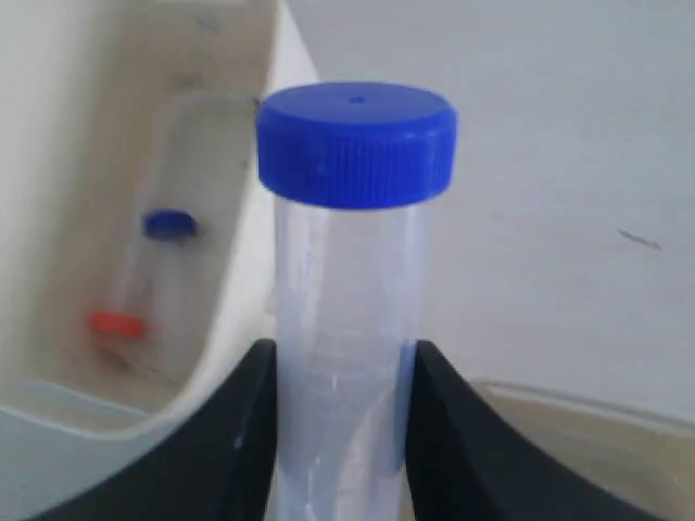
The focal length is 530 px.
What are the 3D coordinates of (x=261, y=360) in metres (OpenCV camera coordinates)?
(-0.015, 0.022, 0.096)

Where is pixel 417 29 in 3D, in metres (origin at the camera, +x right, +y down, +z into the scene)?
(0.051, -0.148, 0.385)

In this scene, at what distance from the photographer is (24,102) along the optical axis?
12.69 inches

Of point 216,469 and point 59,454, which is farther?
point 59,454

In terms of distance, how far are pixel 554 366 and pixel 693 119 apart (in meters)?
0.175

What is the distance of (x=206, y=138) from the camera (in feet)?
1.343

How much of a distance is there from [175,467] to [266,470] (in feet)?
0.037

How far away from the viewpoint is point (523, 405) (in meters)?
0.309

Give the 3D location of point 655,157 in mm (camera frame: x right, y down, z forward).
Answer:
(189, -49, 331)

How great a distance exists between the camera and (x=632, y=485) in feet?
0.937

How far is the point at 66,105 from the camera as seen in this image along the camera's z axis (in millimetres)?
351

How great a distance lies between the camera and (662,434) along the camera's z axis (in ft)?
0.936

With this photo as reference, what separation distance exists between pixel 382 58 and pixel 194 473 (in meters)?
0.359

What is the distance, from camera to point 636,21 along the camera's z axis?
0.356 metres

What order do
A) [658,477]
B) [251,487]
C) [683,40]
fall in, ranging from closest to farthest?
1. [251,487]
2. [658,477]
3. [683,40]

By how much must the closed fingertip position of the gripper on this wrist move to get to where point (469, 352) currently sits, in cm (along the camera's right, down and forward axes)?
(7.6, 3.8, 20.4)

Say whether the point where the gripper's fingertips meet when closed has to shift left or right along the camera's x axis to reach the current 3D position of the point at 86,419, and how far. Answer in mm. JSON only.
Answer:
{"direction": "left", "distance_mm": 120}

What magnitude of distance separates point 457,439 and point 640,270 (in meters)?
0.286

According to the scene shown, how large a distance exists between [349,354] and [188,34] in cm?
32.8

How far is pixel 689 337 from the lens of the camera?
0.996 ft

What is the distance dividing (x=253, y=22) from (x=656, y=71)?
25.7 cm

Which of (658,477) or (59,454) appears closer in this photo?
(658,477)

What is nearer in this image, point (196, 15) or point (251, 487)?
point (251, 487)

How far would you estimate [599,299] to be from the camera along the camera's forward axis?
1.034ft

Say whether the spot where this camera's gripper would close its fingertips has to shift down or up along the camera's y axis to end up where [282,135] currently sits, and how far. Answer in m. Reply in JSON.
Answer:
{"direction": "up", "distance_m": 0.047}

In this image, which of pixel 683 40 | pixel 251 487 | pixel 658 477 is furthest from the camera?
pixel 683 40

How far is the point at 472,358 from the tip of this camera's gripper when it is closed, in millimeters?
221
